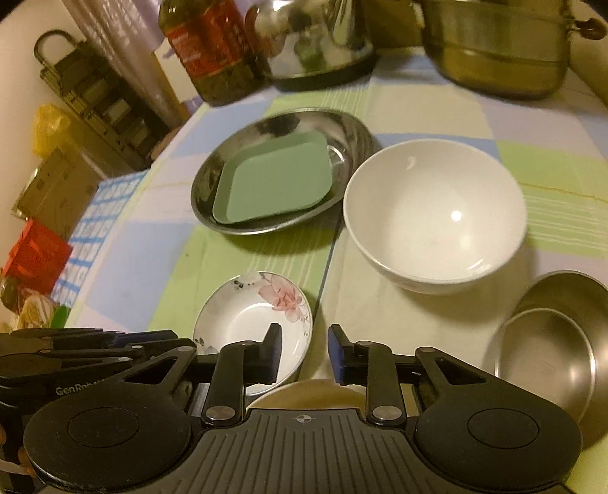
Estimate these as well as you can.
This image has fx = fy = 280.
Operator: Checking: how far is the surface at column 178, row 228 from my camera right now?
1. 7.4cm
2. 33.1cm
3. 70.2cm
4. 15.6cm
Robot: 2
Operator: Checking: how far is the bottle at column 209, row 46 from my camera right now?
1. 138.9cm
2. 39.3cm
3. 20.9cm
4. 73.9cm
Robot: 2
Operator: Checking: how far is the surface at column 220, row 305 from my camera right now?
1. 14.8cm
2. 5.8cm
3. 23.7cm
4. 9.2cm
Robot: 3
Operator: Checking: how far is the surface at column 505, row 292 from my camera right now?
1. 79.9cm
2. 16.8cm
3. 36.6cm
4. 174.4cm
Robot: 2
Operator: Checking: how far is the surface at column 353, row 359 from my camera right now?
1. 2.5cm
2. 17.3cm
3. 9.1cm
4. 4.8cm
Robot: 3
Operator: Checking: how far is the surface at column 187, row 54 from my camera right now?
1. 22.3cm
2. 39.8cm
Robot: 2
